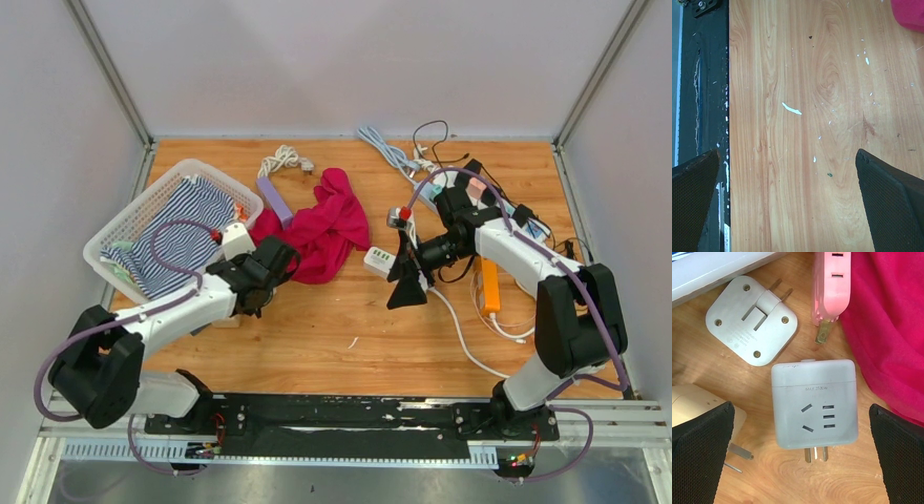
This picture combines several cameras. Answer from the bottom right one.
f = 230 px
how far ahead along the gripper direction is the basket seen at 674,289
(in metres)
0.007m
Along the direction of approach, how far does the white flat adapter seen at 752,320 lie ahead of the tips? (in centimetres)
7.2cm
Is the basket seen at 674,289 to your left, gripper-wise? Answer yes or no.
yes
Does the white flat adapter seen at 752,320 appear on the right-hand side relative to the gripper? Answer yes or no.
no
